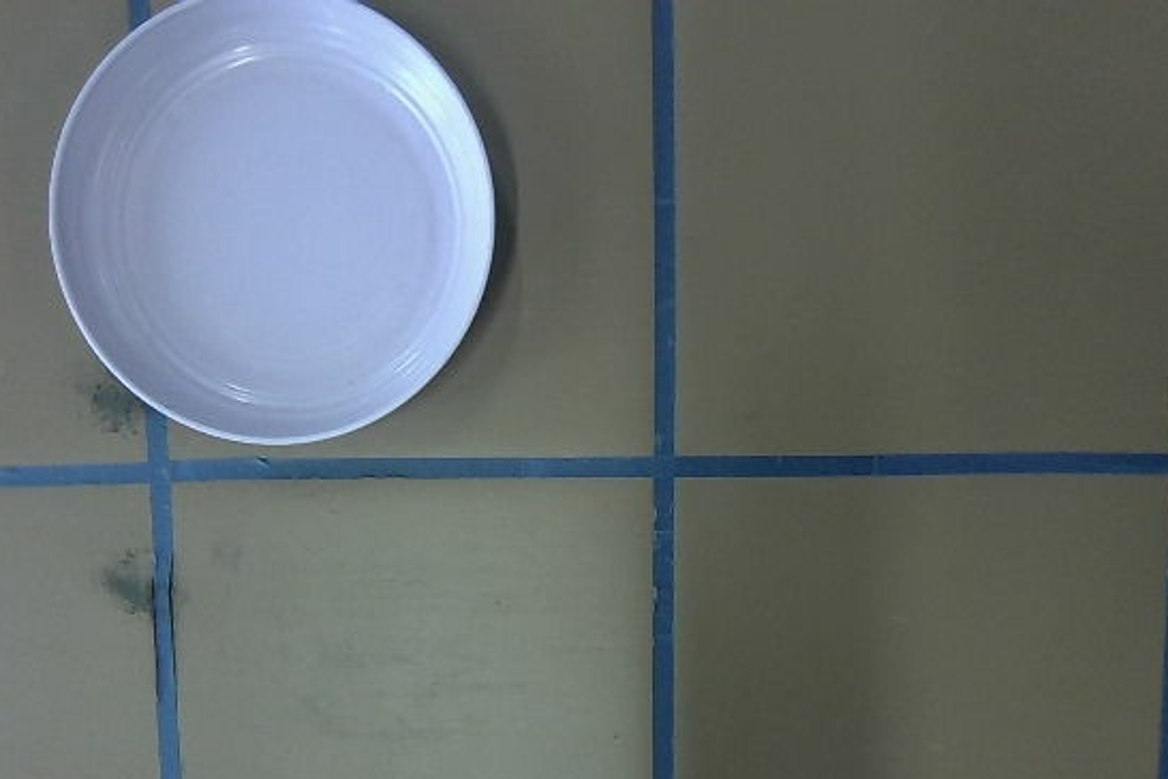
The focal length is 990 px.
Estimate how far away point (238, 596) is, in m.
0.474
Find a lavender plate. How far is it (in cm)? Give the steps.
Position in the image: (272, 212)
Edge pixels: (50, 222), (495, 222)
Apparent size = 495 − 50 = 445 px
Actual size ≈ 19.8 cm
Distance from the camera = focal length × actual size / apparent size = 990 × 19.8 / 445 = 44.0 cm
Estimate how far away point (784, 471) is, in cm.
46.1
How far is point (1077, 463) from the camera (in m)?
0.457
